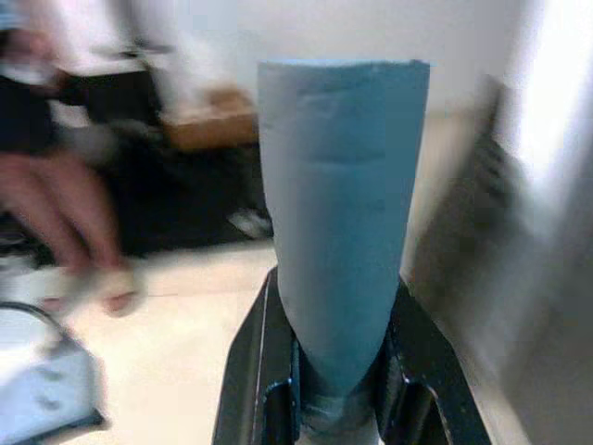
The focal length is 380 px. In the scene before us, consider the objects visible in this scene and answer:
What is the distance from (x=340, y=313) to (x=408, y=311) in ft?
0.070

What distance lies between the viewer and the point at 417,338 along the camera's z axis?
0.070 metres

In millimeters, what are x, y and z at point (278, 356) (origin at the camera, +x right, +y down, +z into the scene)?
(-3, 23, 65)

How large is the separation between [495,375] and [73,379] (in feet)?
3.105

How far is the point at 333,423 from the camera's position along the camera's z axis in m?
0.076

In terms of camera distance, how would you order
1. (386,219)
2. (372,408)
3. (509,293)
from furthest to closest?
1. (509,293)
2. (372,408)
3. (386,219)

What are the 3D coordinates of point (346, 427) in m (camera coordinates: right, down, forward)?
(0.011, 0.043, 0.077)

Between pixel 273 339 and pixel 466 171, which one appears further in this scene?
pixel 466 171

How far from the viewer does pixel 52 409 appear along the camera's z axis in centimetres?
22.6

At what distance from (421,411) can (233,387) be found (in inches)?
1.28

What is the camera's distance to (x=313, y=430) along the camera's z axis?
78mm

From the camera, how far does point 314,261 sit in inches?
2.31

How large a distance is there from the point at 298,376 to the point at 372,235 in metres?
0.028

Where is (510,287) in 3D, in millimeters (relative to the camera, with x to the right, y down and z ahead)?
(473, 148, 821)

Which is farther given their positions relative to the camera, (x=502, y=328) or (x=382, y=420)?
(x=502, y=328)

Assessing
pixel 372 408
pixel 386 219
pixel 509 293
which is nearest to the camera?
pixel 386 219

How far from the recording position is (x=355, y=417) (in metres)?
0.076

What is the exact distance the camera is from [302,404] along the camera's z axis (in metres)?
0.075

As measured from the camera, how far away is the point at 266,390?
0.060 m

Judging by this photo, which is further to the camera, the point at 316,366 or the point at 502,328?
the point at 502,328

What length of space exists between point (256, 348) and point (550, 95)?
0.689 m

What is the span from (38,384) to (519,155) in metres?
0.780

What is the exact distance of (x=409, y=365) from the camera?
6.4 cm
